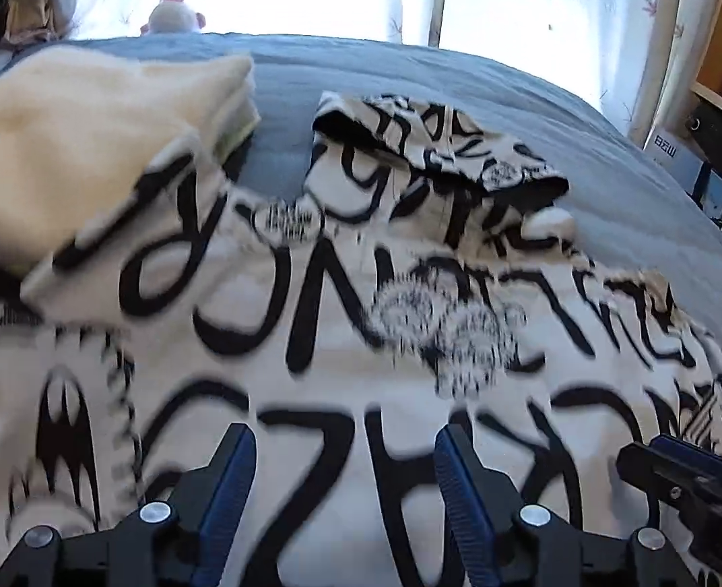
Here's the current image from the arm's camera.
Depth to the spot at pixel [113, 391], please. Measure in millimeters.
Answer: Approximately 178 millimeters
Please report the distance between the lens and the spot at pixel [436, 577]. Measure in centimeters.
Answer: Approximately 14.1 centimeters
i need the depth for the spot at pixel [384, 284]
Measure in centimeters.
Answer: Approximately 27.0 centimeters
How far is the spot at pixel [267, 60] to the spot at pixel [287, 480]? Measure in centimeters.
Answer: Approximately 71.5 centimeters
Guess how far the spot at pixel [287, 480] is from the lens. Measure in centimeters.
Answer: Approximately 17.2 centimeters
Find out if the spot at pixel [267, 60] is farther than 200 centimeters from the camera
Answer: Nope
